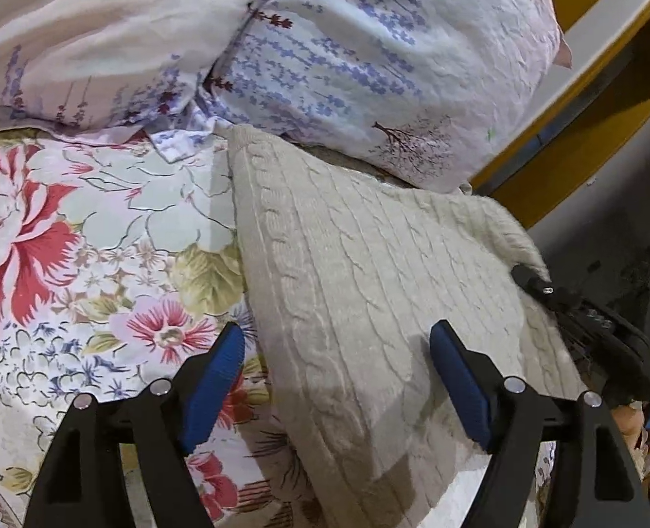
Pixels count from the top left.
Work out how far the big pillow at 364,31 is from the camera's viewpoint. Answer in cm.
About 18.0 cm from the camera.

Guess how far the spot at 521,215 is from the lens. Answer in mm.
Close to 1412 mm.

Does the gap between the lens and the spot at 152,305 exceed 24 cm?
no

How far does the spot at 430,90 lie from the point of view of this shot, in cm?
23.8 cm, roughly.

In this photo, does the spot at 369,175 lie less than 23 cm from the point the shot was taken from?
no

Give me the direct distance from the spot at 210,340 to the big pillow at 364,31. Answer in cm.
My estimate is 23.8 cm.

